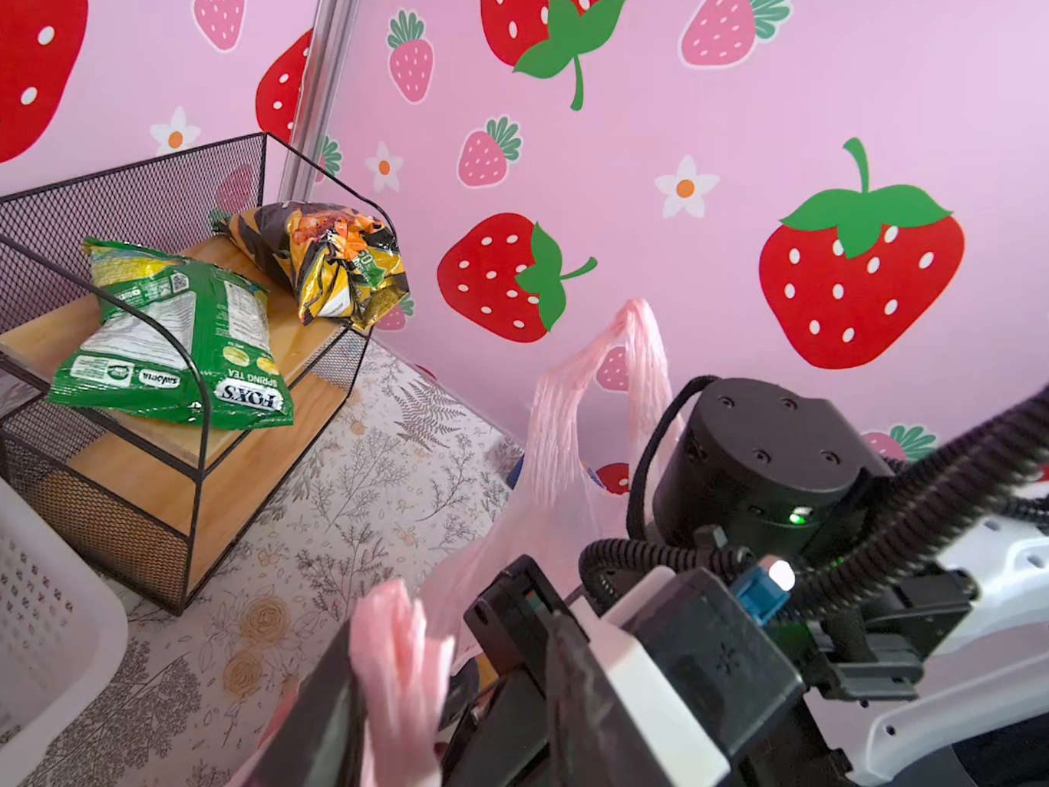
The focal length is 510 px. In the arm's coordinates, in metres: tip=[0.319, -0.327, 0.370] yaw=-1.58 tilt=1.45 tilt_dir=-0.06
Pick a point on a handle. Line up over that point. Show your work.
Handle: pixel (399, 646)
Going straight down, the gripper lands at: (432, 682)
Offset right in the picture ≈ -0.009 m
Offset up in the picture ≈ 0.003 m
Picture right, in the arm's axes = (cos(yaw), sin(yaw)) = (cos(-1.58), sin(-1.58)) = (-0.009, -1.000)
Picture up, in the arm's axes = (-sin(yaw), cos(yaw)) = (1.000, -0.009)
Move = offset right · picture right + offset up · picture up = -0.009 · (-0.009, -1.000) + 0.003 · (1.000, -0.009) = (0.003, 0.009) m
Goal = tip + move = (0.319, -0.327) + (0.003, 0.009) = (0.322, -0.318) m
Distance to move = √(0.003² + 0.009²) = 0.009 m
Lined up to begin with (within 0.02 m)? 0.009 < 0.02, so yes
